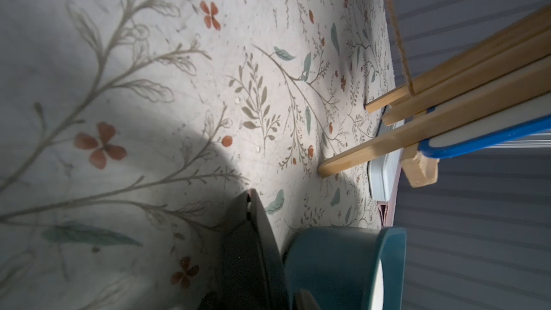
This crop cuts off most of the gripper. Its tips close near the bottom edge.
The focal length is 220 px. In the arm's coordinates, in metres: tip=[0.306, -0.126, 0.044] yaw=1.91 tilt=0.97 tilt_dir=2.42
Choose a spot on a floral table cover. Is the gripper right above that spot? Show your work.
Floral table cover: at (131, 101)
Where the gripper would land: (208, 280)
Error right in the image ≈ -0.036 m
Error up in the image ≈ 0.077 m
Image right, in the arm's axes = (cos(yaw), sin(yaw)) = (cos(1.91), sin(1.91)) = (-0.333, 0.943)
Image up, in the arm's axes = (-sin(yaw), cos(yaw)) = (-0.943, -0.333)
Move = error right × image right + error up × image up = -0.036 × (-0.333, 0.943) + 0.077 × (-0.943, -0.333) = (-0.061, -0.060) m
Goal = tip + move = (0.306, -0.126) + (-0.061, -0.060) = (0.245, -0.186) m
Distance to move = √((-0.061)² + (-0.060)²) = 0.086 m
Lined up (within 0.02 m)? 0.086 ≥ 0.02, so no
